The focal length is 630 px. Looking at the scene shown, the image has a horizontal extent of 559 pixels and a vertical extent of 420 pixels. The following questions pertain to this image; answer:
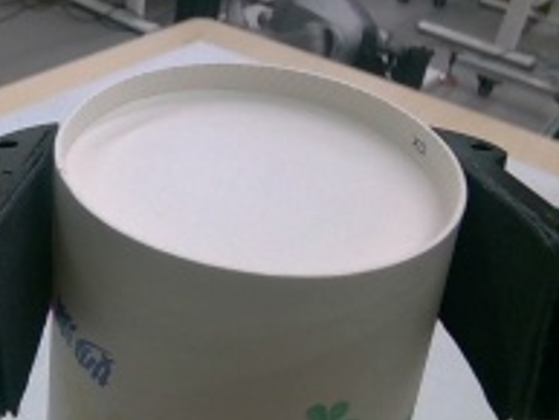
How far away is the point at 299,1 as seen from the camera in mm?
2117

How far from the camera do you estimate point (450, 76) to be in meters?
2.371

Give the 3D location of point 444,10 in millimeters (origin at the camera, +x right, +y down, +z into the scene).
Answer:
(797, -989, 3189)

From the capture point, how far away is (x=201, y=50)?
2.191 ft

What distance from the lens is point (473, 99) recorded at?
2.279 m

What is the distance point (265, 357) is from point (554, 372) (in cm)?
3.6

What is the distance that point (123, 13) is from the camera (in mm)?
2331

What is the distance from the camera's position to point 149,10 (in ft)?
7.928

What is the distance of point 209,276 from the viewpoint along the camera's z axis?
0.065m

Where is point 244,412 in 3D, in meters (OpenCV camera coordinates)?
(-0.004, 0.022, 0.072)

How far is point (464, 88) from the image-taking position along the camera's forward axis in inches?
92.27

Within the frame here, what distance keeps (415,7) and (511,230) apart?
3284mm

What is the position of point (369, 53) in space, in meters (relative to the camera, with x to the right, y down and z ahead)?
(0.279, -0.505, 2.055)

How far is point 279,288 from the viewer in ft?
0.214

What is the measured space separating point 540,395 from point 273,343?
0.035 meters
